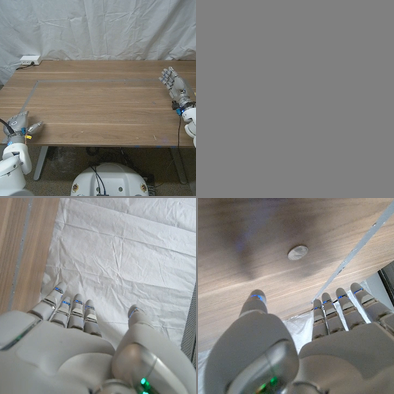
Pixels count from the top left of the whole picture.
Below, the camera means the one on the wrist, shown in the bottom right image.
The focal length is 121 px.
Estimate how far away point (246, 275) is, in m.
0.139
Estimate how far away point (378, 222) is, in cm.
14.0
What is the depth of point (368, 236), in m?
0.163
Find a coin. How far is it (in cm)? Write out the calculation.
Position in the image: (298, 251)
Edges: (287, 257), (307, 247)
Size in the image = √((307 − 287)² + (257 − 247)²) = 22 px
True size ≈ 2.4 cm
Distance from the camera = focal length × true size / size in the image = 121 × 2.4 / 22 = 13.2 cm
